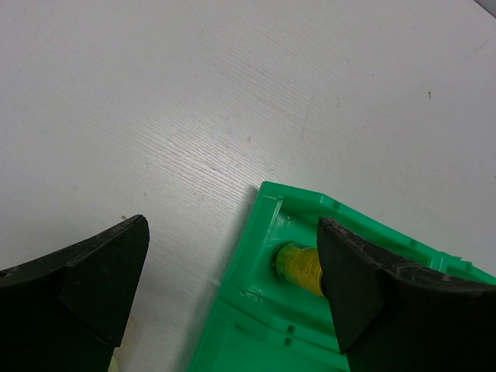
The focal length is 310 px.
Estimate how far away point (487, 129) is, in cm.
42.1
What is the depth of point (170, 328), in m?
0.299
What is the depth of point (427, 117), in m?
0.395
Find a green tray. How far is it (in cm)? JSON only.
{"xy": [267, 325], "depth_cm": 25.0}
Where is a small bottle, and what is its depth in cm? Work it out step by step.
Pixel: (297, 263)
Edge pixels: (295, 284), (312, 247)
Size in pixels = √((312 − 295)² + (284 − 247)²) = 41 px
Actual size ≈ 3.7 cm
Depth = focal length × actual size / size in pixels = 310 × 3.7 / 41 = 28.0 cm
